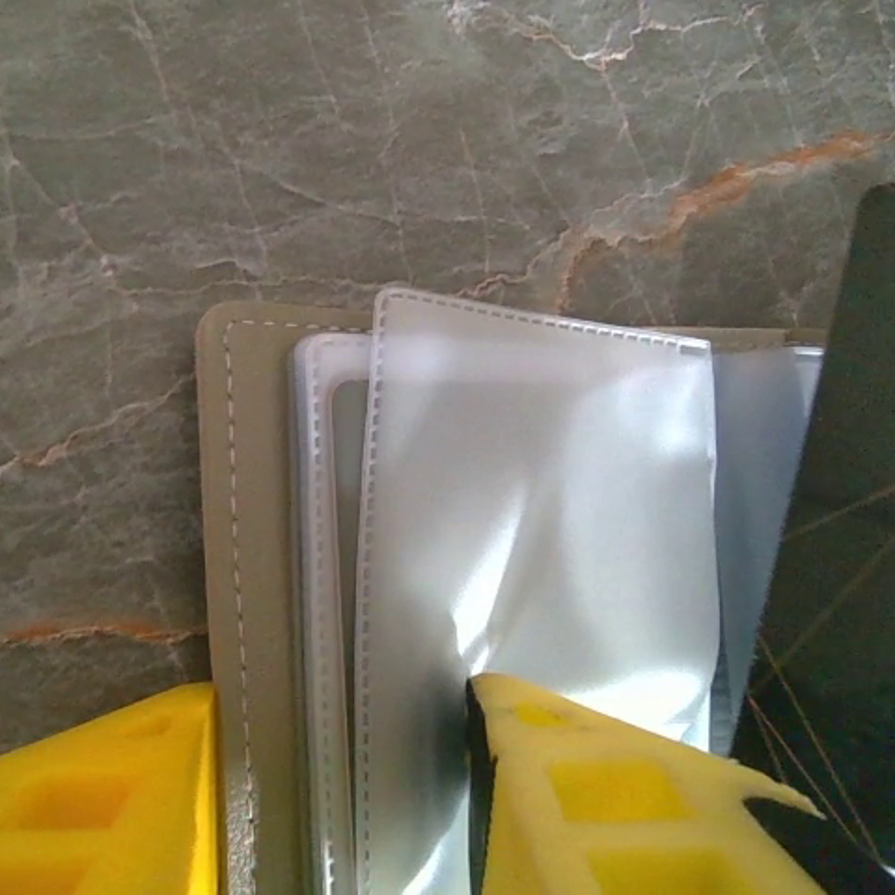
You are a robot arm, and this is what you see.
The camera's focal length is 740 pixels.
Side of the credit card at (858,523) the gripper is on (as seen in the image): left
Carrying the credit card at (858,523) to the card holder at (252,558) means a horizontal move to the left in the frame.
